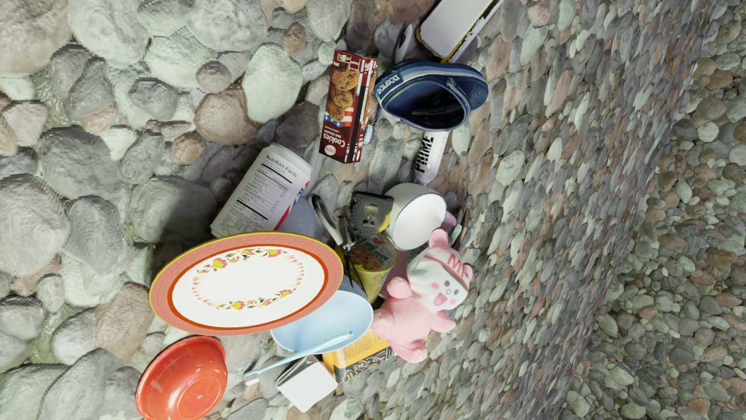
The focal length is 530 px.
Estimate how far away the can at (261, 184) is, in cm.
65.7
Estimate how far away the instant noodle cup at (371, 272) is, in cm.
86.5
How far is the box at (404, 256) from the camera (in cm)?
101.6
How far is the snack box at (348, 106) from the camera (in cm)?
72.1
